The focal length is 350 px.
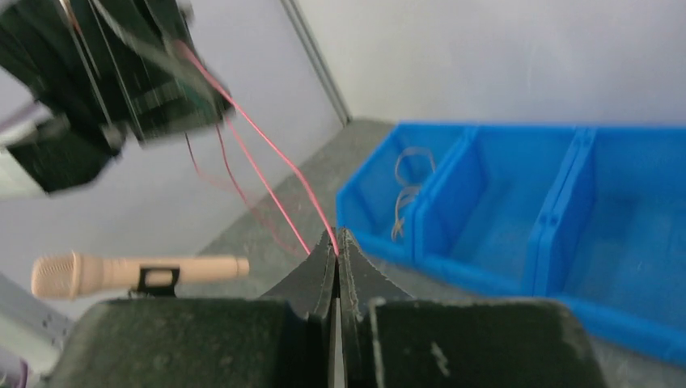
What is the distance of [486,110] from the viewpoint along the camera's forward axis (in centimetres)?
65.4

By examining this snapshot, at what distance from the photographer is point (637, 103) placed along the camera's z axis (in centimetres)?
45.9

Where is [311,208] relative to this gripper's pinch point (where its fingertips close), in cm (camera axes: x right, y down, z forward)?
(-6.3, 1.3, 62.3)

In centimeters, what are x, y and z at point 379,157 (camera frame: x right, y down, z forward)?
(7.0, -6.8, 63.5)

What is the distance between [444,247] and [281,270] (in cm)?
31.2

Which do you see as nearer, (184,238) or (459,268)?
(459,268)

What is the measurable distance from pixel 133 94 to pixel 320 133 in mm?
835

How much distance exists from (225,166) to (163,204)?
0.173 meters

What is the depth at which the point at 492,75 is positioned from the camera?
595mm

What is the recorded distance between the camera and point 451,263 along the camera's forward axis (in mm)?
451

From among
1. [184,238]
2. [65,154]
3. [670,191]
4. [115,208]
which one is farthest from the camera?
[184,238]

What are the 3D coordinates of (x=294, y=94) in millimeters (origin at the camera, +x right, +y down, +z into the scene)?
(-130, -275, 962)

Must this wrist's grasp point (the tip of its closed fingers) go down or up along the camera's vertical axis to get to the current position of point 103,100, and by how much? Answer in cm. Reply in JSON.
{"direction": "up", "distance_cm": 8.1}

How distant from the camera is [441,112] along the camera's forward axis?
74.9cm

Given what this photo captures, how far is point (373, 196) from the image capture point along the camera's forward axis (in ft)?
2.085

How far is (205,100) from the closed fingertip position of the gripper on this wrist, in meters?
0.109

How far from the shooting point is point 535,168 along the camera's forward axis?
53.0 centimetres

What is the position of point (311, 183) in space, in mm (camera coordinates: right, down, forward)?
(-73, -28, 850)

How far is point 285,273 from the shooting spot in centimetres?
65.6

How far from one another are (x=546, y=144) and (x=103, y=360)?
22.21 inches

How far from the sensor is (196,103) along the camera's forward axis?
199 mm

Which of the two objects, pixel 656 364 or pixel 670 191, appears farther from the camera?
pixel 670 191

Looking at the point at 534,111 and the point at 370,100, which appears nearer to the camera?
the point at 534,111

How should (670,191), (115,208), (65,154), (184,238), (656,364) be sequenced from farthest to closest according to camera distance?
(184,238)
(115,208)
(670,191)
(656,364)
(65,154)

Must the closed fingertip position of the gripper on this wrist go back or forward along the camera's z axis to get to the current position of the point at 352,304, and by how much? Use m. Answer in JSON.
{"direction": "back", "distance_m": 0.076}

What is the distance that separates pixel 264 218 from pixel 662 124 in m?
0.722

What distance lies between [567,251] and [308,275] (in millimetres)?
432
